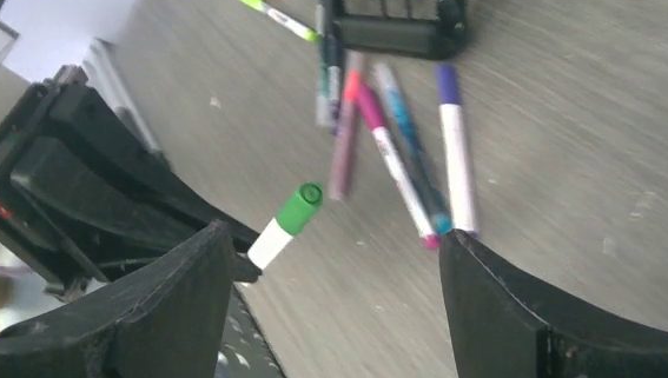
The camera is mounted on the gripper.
1. So how far away from us is the point at column 341, row 291 in this picture, in inches? Number only.
15.4
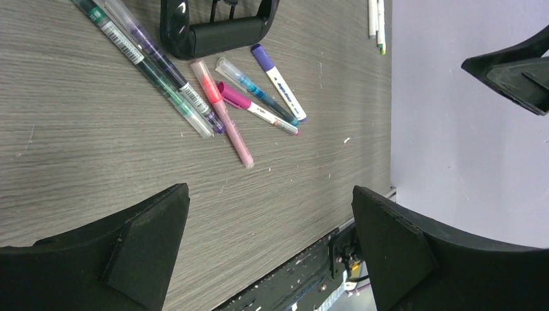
2. So how far away from us is the point at column 355, row 28 in this picture, in inches? Number only.
20.7
